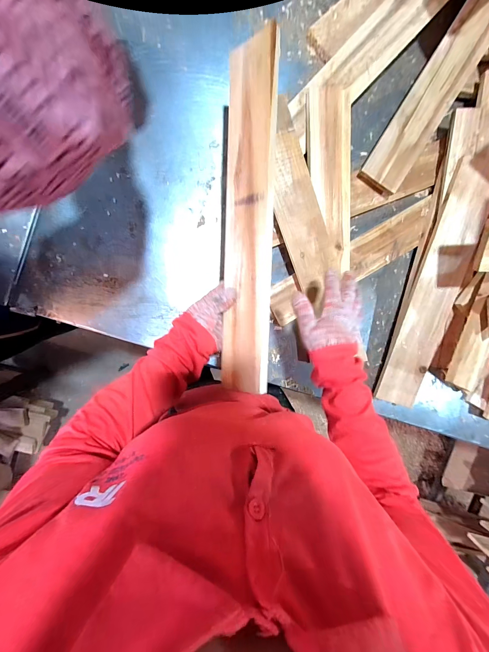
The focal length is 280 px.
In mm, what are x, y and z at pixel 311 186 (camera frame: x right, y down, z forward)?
(118, -247, 492)

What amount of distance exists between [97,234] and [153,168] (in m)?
0.154

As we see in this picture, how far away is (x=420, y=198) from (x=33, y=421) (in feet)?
4.394

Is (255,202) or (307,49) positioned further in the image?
(307,49)

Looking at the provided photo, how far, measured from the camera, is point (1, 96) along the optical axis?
0.499ft

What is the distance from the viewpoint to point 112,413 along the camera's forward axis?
1.122ft

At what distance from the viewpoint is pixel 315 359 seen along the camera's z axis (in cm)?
39.7

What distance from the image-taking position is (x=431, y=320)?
553 millimetres

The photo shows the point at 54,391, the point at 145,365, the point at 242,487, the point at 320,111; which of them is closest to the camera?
the point at 242,487

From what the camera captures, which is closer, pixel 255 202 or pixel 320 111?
pixel 255 202

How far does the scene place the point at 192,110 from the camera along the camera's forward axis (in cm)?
49.1

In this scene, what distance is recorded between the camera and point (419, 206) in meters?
0.572

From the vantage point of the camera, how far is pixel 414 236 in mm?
574

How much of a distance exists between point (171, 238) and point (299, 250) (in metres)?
0.237

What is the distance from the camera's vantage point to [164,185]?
499 mm

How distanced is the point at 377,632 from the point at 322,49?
0.757 meters

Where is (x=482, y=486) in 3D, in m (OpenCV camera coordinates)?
(1.059, 0.712, 1.231)

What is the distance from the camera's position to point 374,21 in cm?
48.4

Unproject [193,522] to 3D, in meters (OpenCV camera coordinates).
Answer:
(-0.033, 0.126, 0.178)

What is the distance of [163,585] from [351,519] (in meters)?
0.128

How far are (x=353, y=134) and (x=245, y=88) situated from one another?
271mm

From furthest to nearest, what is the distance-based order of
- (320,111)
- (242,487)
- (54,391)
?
(54,391), (320,111), (242,487)

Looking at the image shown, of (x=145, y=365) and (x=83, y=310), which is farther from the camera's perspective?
(x=83, y=310)
